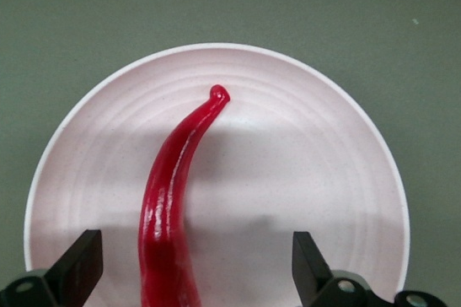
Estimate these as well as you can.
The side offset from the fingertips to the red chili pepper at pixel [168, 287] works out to 0.014 m to the left.
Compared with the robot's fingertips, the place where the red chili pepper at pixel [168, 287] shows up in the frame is lower.
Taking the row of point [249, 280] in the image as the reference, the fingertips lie above it.
